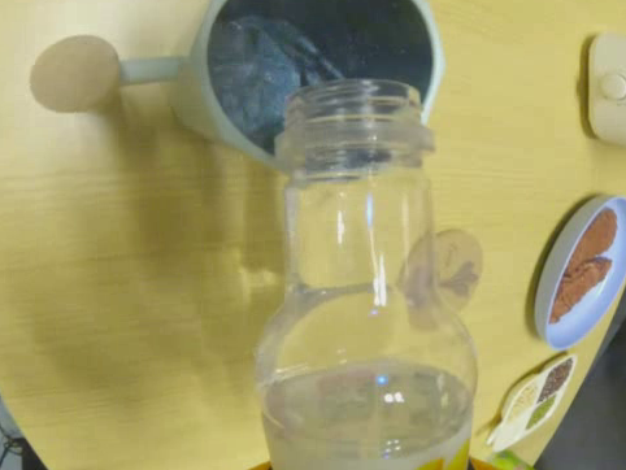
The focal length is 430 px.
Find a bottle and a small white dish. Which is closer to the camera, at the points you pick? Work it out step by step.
Bottle: at (364, 349), depth ≈ 9.6 cm
Small white dish: at (560, 333), depth ≈ 46.9 cm
Depths: 9.6 < 46.9
Closer: bottle
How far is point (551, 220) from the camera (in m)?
0.39
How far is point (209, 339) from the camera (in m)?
0.25
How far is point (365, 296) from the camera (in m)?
0.10
